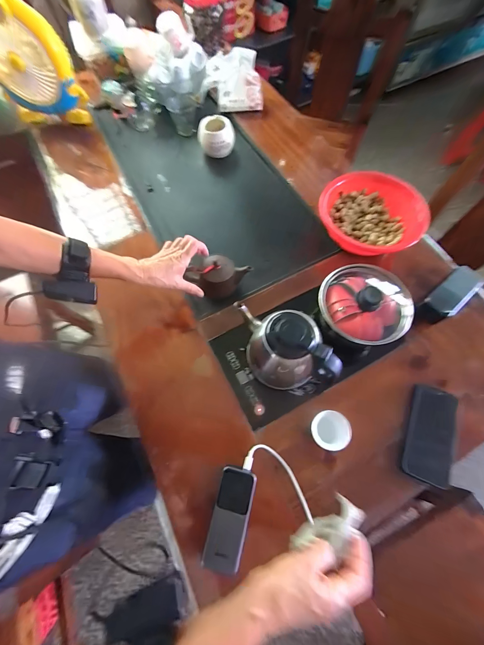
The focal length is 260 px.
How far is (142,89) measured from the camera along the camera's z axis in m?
0.773

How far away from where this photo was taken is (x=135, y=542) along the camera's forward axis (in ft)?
3.057

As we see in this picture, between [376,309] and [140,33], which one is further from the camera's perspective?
[140,33]

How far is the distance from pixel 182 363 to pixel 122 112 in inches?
33.77

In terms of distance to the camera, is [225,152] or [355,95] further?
[355,95]

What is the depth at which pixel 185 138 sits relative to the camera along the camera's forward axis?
809mm

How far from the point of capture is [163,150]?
78.8cm

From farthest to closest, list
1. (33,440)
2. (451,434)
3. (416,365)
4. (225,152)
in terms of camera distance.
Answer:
(225,152) → (416,365) → (451,434) → (33,440)

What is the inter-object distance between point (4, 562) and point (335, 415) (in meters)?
0.457

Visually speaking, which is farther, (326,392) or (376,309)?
(326,392)

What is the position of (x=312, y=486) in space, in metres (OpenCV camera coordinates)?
(0.120, 0.280, 0.444)

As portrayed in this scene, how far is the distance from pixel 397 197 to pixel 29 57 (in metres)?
0.994

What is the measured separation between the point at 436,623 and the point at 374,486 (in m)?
0.612

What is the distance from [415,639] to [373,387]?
718 mm

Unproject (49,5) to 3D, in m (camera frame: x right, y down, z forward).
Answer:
(-0.807, -1.330, 1.096)

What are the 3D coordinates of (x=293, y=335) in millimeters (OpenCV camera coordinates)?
(79, 20, 400)

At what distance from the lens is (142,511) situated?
3.175 ft

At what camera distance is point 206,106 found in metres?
0.872

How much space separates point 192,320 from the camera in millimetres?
560

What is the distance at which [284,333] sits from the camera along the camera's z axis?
0.405m

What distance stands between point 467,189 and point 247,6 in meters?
1.370

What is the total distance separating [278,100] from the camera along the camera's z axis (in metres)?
0.847

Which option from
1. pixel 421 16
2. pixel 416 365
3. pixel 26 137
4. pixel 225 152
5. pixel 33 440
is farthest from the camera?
pixel 421 16
